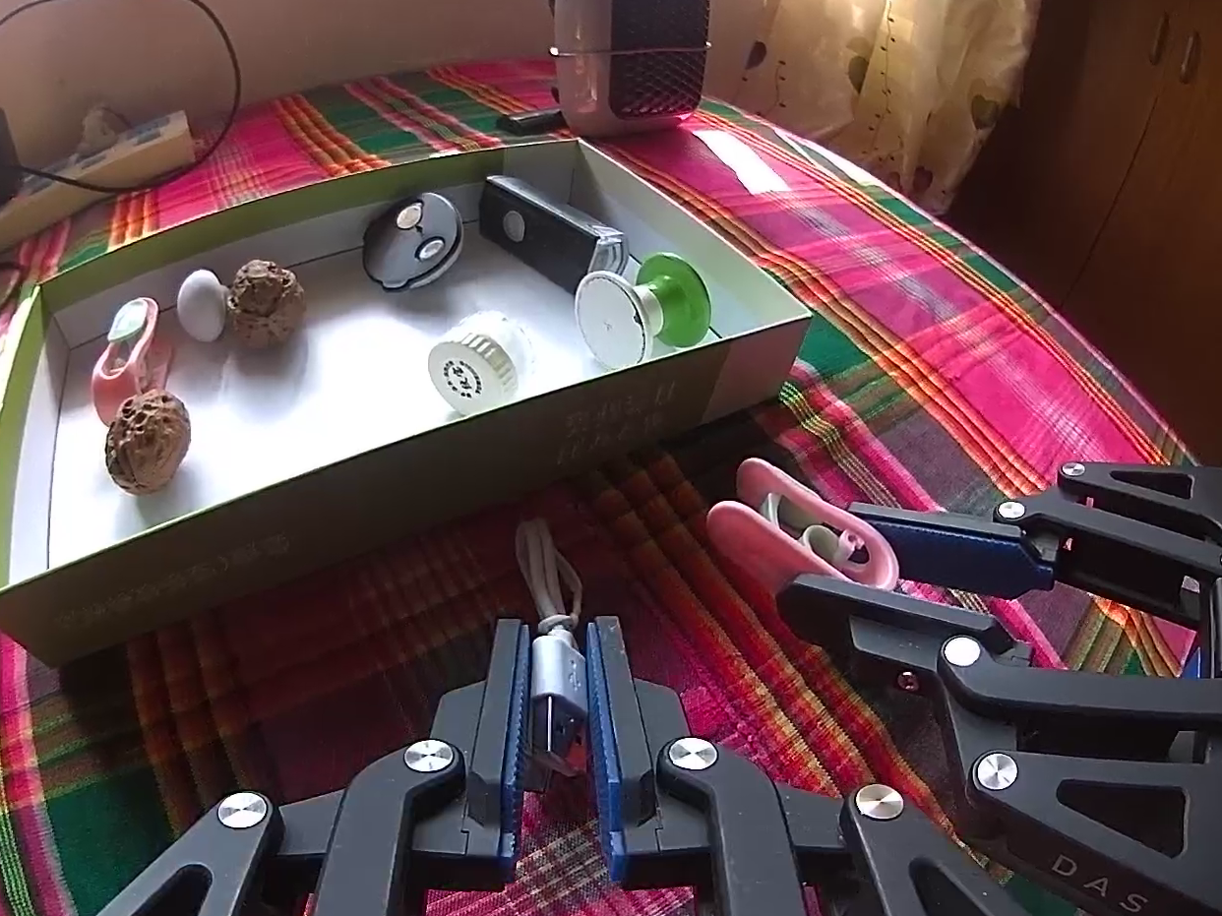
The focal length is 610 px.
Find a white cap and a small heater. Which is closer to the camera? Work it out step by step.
White cap: pixel (480, 361), depth ≈ 15.7 cm
Small heater: pixel (633, 10), depth ≈ 27.1 cm
Depths: 15.7 < 27.1
Answer: white cap
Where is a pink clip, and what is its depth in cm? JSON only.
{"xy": [748, 529], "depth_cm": 13.5}
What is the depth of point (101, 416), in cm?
15.3
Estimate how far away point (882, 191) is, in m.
0.36
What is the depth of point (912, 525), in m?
0.13
